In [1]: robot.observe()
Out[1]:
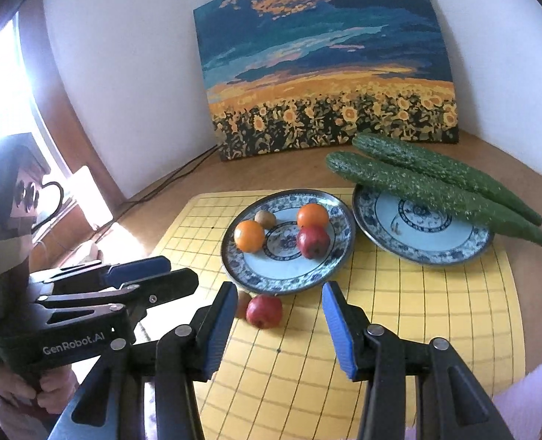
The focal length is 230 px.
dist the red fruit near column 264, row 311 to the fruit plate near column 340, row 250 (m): 0.095
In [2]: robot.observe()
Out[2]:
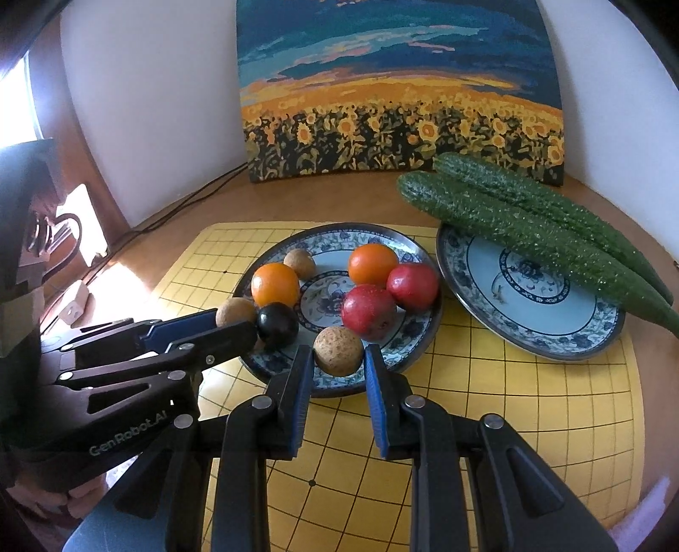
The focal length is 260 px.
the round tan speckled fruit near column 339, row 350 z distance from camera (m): 0.113
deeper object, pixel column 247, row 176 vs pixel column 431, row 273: pixel column 247, row 176
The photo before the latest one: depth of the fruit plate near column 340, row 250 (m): 0.213
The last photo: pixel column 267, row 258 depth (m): 0.212
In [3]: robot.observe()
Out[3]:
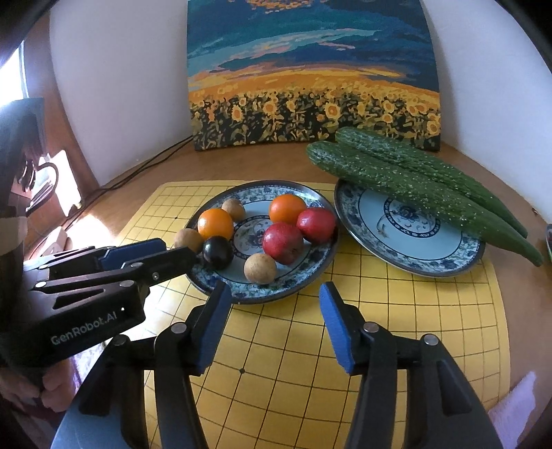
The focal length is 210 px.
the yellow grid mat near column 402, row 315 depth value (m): 0.130
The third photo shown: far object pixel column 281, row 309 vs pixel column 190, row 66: pixel column 190, row 66
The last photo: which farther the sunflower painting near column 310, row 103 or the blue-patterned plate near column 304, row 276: sunflower painting
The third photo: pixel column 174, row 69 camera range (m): 0.336
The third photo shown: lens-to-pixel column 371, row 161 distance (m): 0.184
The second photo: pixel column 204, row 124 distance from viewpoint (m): 0.365
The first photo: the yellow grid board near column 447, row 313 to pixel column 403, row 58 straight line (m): 0.402
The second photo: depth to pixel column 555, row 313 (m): 0.138
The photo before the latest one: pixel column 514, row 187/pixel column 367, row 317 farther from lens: pixel column 514, row 187
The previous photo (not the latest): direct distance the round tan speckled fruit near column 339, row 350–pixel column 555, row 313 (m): 0.154
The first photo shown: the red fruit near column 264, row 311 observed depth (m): 0.168
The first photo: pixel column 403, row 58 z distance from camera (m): 0.276
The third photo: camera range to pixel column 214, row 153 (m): 0.374
